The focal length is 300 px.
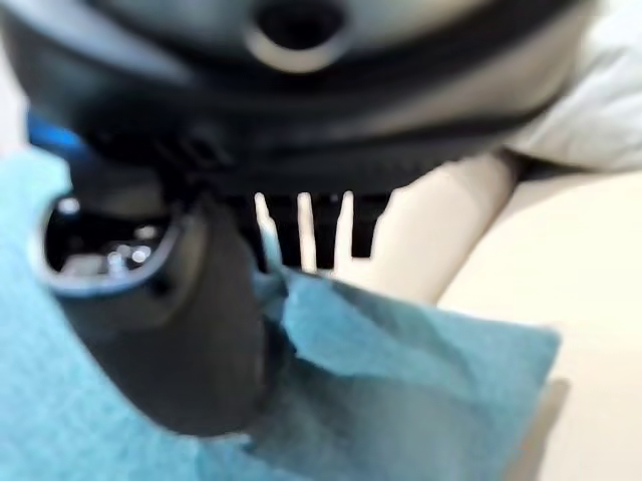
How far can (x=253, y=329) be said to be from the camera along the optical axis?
9.3cm

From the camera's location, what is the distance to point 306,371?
5.08 inches

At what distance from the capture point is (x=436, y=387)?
0.471 feet

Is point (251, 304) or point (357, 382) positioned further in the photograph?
point (357, 382)

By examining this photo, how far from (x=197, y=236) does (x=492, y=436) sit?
162 mm

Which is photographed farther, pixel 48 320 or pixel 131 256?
pixel 48 320

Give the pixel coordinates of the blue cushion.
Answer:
[401, 371]

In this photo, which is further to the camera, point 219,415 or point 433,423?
point 433,423

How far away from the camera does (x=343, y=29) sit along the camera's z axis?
0.042 metres

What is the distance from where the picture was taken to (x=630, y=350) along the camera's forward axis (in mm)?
192

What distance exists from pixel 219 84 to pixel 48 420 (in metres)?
0.143

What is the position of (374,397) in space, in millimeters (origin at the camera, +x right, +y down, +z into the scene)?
(23, 64, 132)

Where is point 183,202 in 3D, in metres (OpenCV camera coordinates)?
(-0.028, -0.010, 0.063)

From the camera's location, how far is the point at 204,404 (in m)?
0.082

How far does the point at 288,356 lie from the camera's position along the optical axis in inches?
5.05

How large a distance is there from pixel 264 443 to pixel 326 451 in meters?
0.025

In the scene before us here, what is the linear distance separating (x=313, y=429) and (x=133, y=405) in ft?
0.240

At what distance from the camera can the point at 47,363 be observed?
120 millimetres
